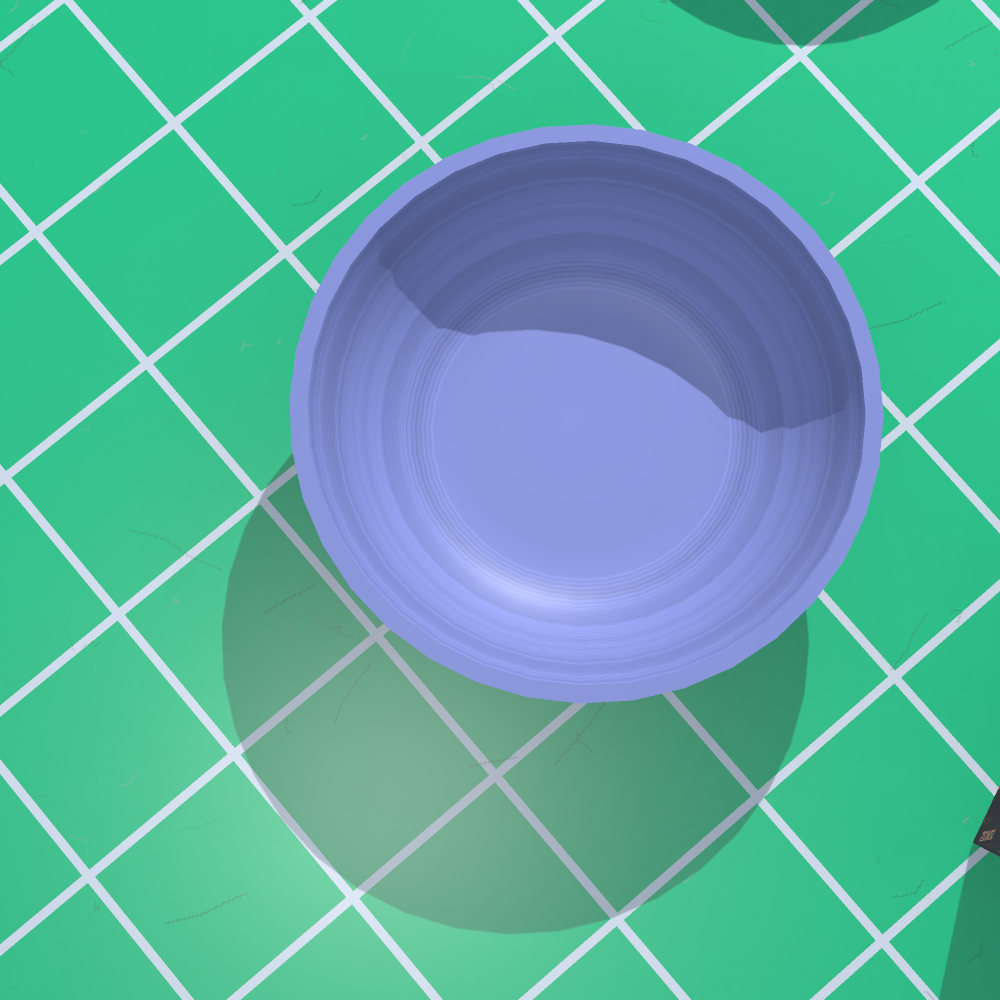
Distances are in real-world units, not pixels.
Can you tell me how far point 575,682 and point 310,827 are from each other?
55 mm

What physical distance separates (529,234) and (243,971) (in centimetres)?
13.8

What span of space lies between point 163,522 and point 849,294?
0.415 ft

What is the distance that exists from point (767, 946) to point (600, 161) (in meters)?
0.138

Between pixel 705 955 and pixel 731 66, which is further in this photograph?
pixel 731 66

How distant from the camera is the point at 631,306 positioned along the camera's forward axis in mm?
399

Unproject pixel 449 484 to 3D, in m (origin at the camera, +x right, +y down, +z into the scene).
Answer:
(-0.009, -0.003, 0.393)

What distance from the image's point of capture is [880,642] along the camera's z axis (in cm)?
39.2

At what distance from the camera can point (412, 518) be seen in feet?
1.272

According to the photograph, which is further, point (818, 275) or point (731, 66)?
point (731, 66)

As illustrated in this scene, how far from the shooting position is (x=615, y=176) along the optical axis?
390mm

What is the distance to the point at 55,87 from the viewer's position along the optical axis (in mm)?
410

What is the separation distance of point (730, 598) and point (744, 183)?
7.1 cm

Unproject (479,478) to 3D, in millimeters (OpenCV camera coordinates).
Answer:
(-4, -4, 393)

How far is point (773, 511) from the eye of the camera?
38.7 cm

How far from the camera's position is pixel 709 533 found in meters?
0.391

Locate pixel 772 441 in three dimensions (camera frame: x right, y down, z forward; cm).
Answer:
(4.8, -1.0, 39.1)

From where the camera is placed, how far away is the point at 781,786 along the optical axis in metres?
0.387

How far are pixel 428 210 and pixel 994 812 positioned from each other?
142 mm

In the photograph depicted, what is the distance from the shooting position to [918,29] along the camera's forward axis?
1.358 feet
